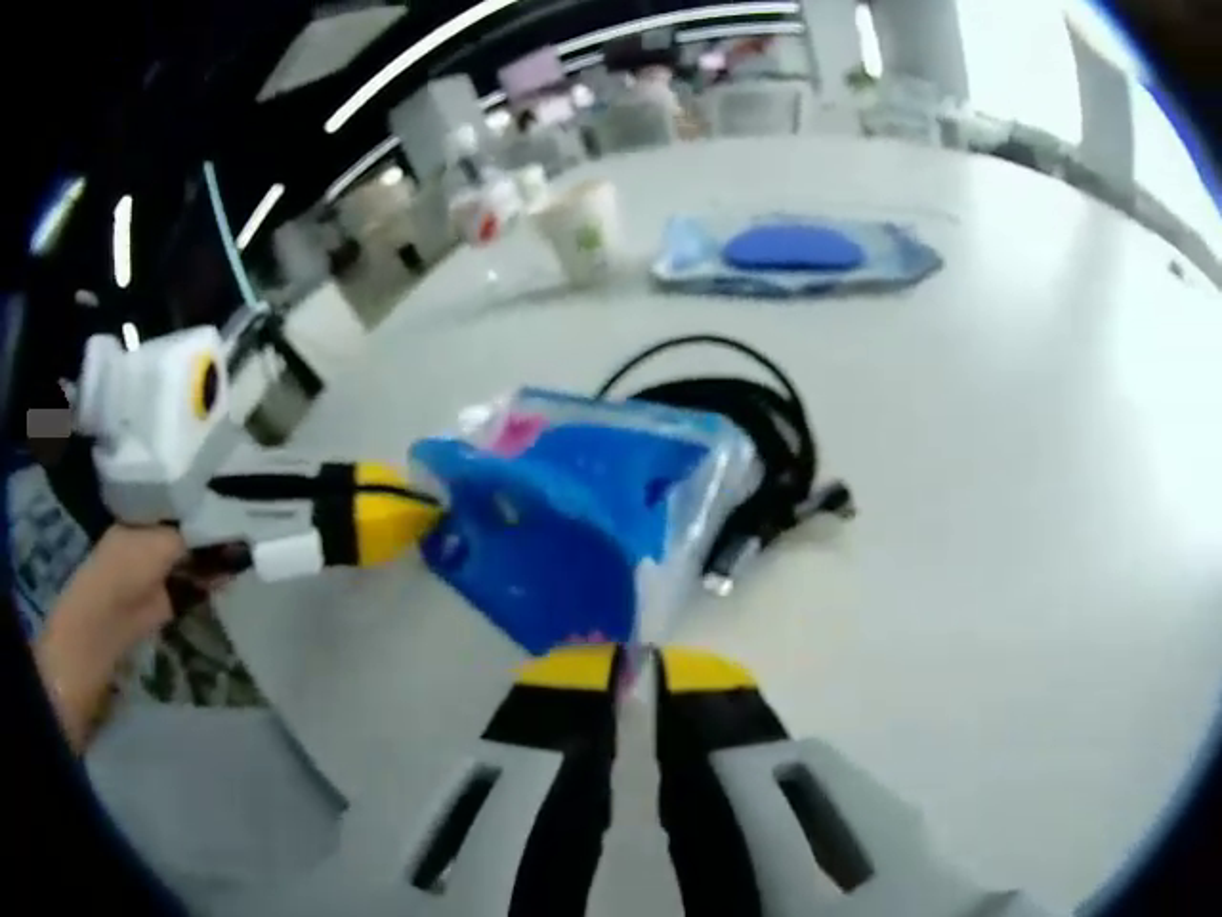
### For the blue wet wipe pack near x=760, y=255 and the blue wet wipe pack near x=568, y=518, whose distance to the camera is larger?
blue wet wipe pack near x=760, y=255

